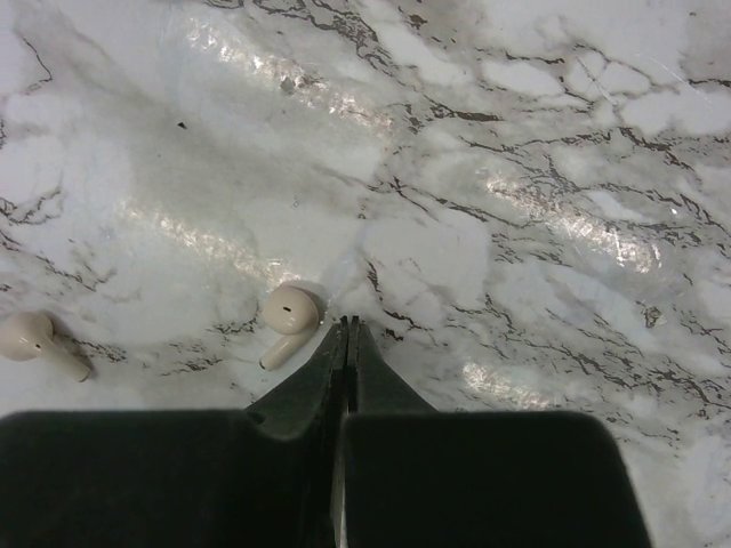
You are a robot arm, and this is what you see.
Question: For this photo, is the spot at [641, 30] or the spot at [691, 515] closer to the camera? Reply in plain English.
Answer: The spot at [641, 30] is nearer the lens.

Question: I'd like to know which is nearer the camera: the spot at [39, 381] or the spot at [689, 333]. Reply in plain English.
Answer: That's the spot at [689, 333].

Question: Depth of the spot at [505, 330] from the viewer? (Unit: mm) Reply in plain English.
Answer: Close to 149 mm.

